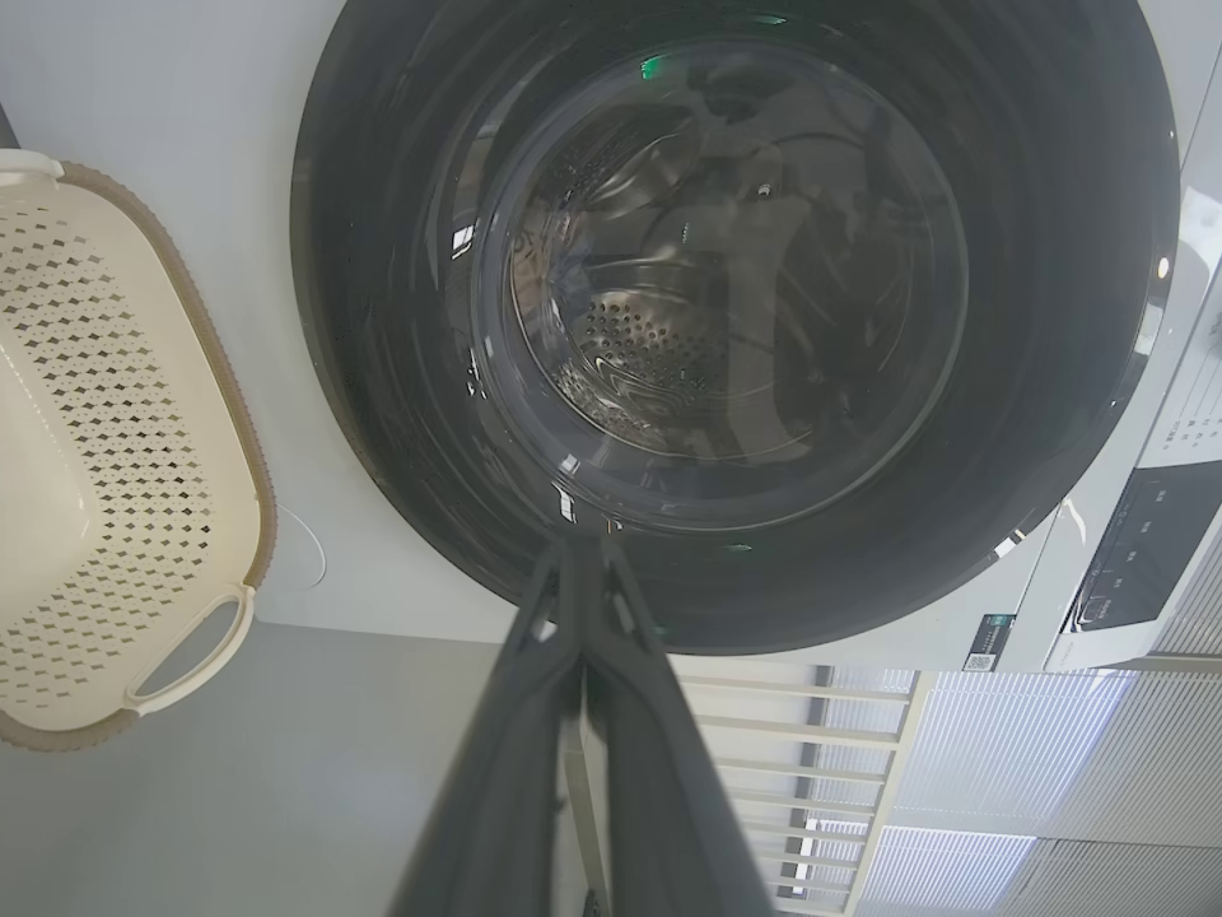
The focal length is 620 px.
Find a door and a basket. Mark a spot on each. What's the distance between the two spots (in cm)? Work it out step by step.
Door: at (396, 320), depth ~ 35.4 cm
Basket: at (103, 419), depth ~ 42.3 cm
Difference across the image ~ 23.5 cm
Depth difference = 42.3 - 35.4 = 6.9 cm
Distance = sqrt(difference across the image**2 + depth difference**2) = sqrt(23.5**2 + 6.9**2) = 24.5 cm
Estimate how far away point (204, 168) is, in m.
0.357
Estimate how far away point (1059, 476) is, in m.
0.333
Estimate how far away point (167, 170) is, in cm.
36.1
